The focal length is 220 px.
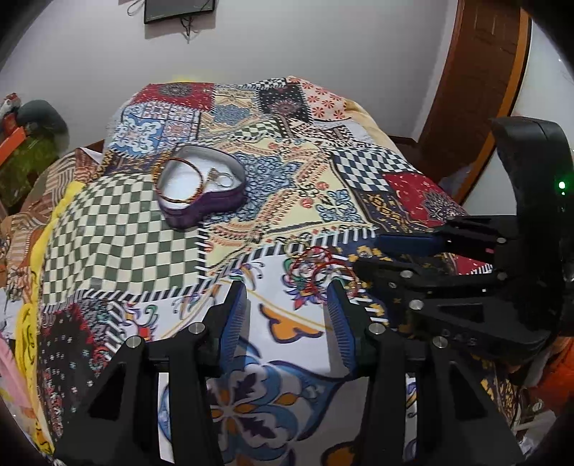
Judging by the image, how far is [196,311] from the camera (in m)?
0.150

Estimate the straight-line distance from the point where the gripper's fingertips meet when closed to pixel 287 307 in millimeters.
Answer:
17

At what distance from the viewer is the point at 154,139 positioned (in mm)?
386

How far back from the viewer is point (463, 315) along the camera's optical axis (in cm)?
7.2

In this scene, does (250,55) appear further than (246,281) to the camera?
Yes

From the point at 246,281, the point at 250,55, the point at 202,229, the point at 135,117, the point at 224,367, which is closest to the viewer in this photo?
the point at 224,367

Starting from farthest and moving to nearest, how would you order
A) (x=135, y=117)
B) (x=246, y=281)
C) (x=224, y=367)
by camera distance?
1. (x=135, y=117)
2. (x=246, y=281)
3. (x=224, y=367)

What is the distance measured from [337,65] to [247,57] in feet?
2.059

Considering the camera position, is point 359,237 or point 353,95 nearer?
point 359,237

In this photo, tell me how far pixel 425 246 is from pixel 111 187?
0.350 meters

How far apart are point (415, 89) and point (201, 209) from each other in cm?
217.1

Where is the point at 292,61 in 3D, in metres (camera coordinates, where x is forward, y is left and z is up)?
(1.117, -0.034, 1.097)

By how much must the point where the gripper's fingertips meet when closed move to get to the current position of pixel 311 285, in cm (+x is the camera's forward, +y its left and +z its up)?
(2.3, -1.7, -0.4)

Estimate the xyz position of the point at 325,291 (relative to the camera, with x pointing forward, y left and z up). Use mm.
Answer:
(149, -27, -42)

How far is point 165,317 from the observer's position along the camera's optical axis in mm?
145

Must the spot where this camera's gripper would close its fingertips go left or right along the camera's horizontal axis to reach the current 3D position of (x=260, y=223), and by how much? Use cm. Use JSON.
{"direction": "left", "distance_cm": 2.4}

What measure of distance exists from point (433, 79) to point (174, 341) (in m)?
2.407

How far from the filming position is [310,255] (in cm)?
17.3

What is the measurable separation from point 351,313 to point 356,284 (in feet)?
0.237

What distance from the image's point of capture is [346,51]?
3.648 ft

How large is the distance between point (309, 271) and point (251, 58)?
1412 mm

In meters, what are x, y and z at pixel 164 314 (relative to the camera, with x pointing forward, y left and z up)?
(0.148, 0.098, -0.066)

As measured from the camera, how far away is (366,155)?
12.77 inches

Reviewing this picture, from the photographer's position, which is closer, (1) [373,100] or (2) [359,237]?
(2) [359,237]

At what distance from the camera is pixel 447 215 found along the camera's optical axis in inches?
10.81

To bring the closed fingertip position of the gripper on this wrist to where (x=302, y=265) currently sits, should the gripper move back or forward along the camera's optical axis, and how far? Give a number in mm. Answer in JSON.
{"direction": "forward", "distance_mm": 35}

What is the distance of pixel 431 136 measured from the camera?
161.2 cm
